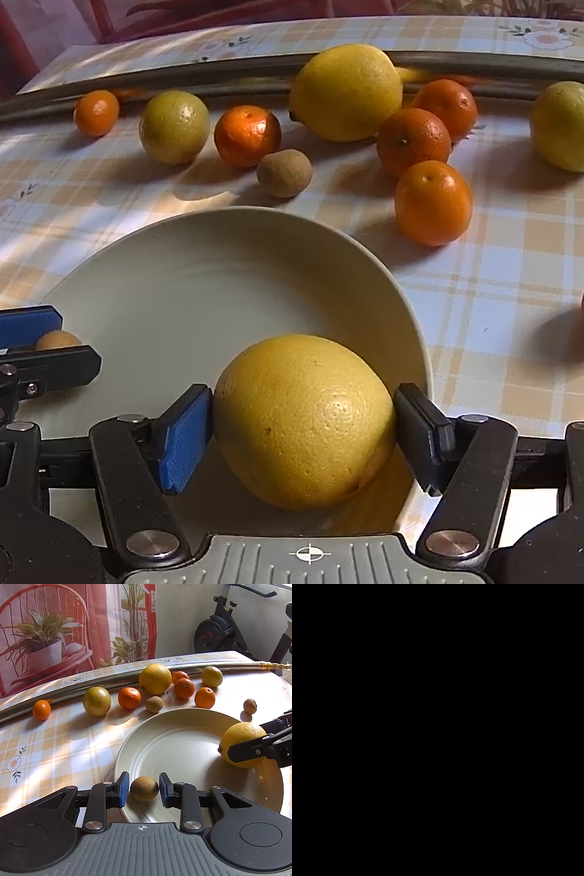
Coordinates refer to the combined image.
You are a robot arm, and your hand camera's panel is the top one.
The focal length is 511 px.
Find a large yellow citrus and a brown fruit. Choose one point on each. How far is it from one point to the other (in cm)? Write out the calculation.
Large yellow citrus: pixel (302, 419), depth ≈ 11.8 cm
Brown fruit: pixel (54, 341), depth ≈ 20.8 cm
Offset across the image ≈ 11.2 cm
Depth offset = 20.8 − 11.8 = 9.0 cm
Distance = √(offset across the image² + depth offset²) = √(11.2² + 9.0²) = 14.4 cm
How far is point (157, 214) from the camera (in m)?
0.300
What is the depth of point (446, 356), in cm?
19.7
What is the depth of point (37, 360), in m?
0.185
